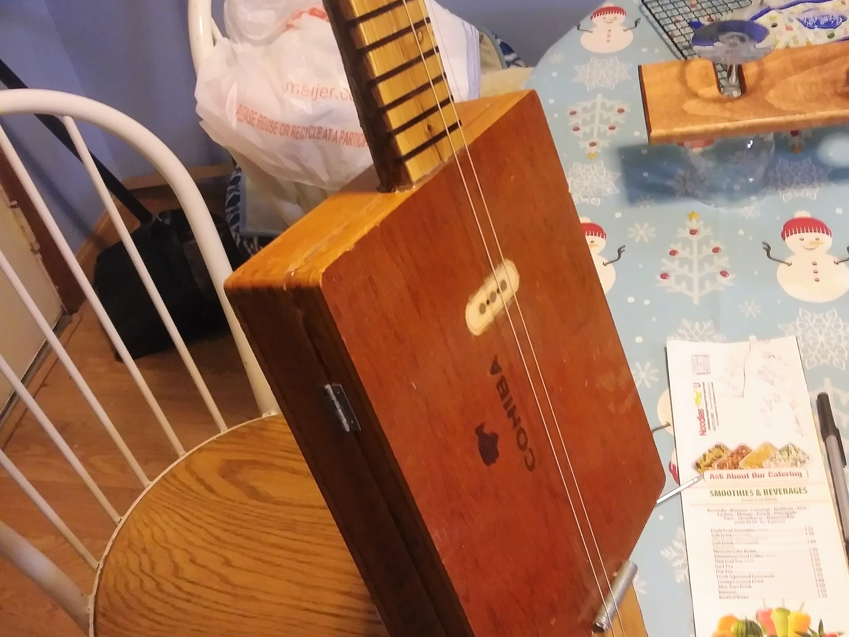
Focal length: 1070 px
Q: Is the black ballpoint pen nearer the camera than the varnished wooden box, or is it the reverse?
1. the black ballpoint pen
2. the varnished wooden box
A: 2
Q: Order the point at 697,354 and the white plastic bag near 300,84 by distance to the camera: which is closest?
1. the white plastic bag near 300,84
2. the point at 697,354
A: 2
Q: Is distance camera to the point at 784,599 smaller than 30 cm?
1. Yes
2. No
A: 2
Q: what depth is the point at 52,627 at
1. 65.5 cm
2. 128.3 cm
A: 2
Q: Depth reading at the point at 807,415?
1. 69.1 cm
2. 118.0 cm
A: 1
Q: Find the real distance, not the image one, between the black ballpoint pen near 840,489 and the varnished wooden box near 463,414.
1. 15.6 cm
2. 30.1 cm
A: 2
